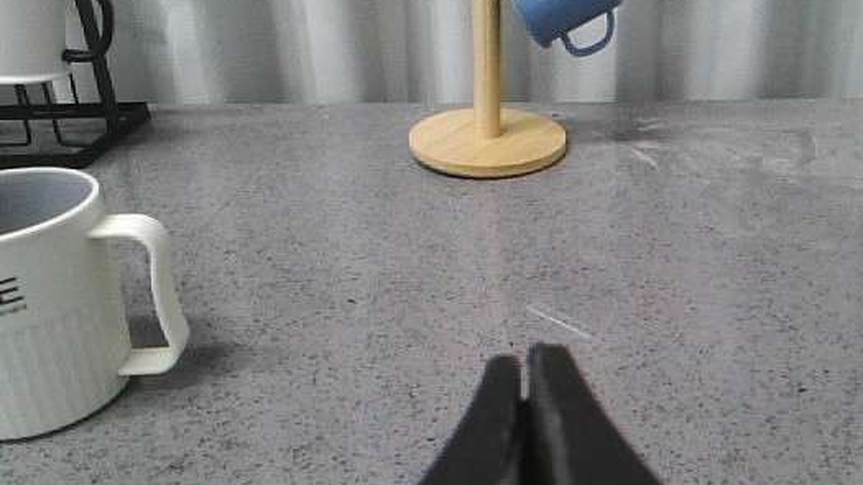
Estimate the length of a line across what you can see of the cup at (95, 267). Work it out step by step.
Real size ≈ 10.3 cm
Endpoints: (95, 178), (95, 413)
Size in pixels = 413 - 178 = 235 px
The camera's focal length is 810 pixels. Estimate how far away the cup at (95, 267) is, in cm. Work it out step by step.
Distance from the camera = focal length · real size / size in pixels = 810 · 10.3 / 235 = 35.5 cm
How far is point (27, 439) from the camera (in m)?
0.346
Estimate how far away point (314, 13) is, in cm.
74.8
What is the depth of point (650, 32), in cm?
77.0
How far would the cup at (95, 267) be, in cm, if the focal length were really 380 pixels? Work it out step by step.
Distance from the camera = focal length · real size / size in pixels = 380 · 10.3 / 235 = 16.7 cm
